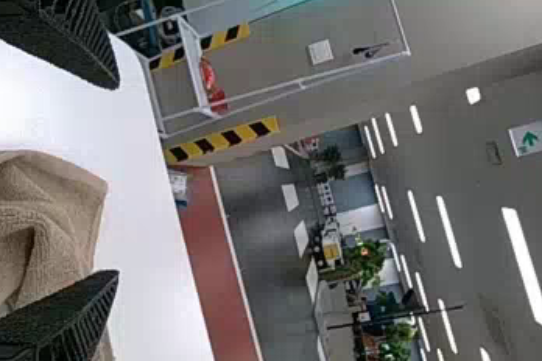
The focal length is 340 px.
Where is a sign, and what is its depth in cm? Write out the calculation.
Position in the image: (528, 136)
Edges: (526, 125), (533, 153)
Apparent size = √((533 - 526)² + (153 - 125)²) = 29 px
True size ≈ 21.3 cm
Distance from the camera = focal length × true size / apparent size = 340 × 21.3 / 29 = 249.7 cm
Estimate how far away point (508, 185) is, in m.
3.402
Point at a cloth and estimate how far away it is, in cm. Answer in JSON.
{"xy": [38, 203], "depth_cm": 30.4}
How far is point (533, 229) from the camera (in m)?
3.171
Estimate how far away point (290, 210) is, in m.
6.971
